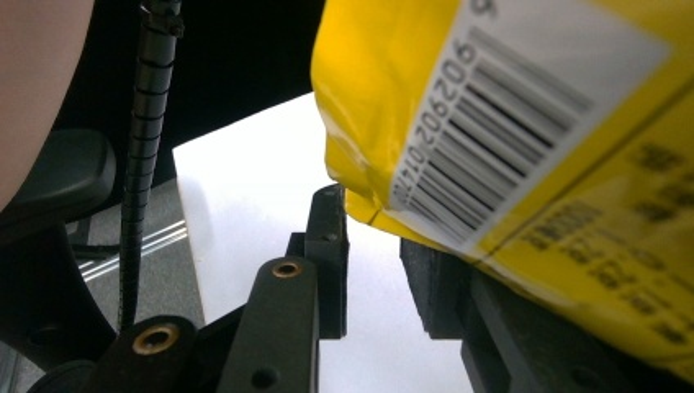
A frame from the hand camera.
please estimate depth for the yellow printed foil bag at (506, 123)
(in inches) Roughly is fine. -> About 2 in.
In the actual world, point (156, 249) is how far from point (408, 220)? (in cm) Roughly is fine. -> Somewhere around 129 cm.
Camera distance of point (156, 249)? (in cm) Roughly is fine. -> 118 cm or so.
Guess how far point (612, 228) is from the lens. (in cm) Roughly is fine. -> Its depth is about 5 cm.
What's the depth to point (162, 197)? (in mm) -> About 1351 mm from the camera.
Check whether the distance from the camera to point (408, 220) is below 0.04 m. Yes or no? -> No.
